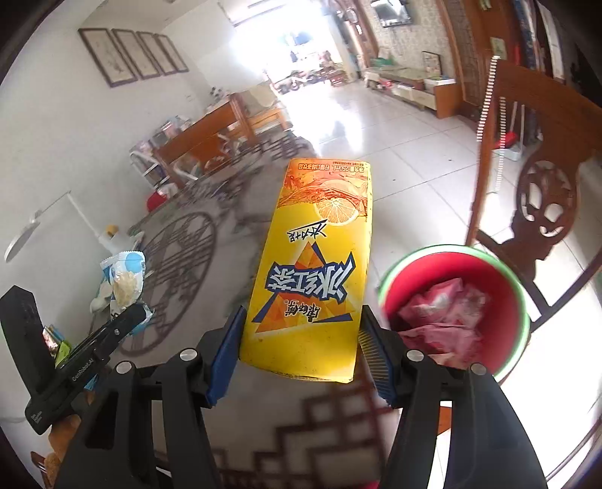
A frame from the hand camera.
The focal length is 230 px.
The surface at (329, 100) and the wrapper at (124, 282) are 412.9 cm apart.
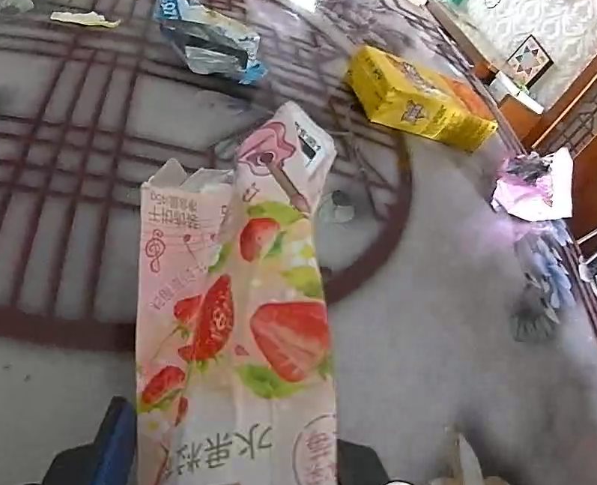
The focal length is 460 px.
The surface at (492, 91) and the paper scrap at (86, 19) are 274.1 cm apart.
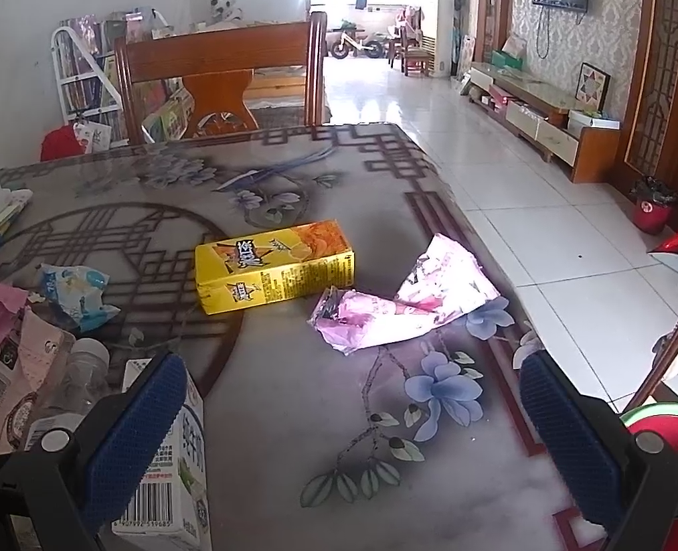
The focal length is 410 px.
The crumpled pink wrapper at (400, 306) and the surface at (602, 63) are 292.2 cm apart.
